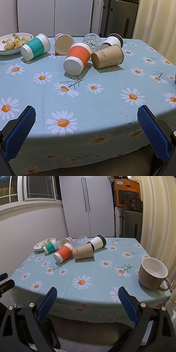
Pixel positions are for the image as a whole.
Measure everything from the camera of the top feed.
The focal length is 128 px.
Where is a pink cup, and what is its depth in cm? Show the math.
Location: (63, 44)
Endpoints: (57, 52), (67, 34)
Size in pixels = √((67 - 57)² + (52 - 34)²) = 21 px
Physical size ≈ 7.4 cm
Distance = focal length · physical size / size in pixels = 128 · 7.4 / 21 = 45.1 cm
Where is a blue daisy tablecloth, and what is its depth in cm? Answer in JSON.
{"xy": [78, 98], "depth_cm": 28.9}
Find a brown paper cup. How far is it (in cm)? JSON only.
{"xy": [108, 57], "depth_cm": 38.1}
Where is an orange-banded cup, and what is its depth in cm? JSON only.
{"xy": [77, 57], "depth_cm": 34.0}
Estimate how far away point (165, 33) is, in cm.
101.6
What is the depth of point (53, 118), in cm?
23.5
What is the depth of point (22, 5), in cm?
132.2
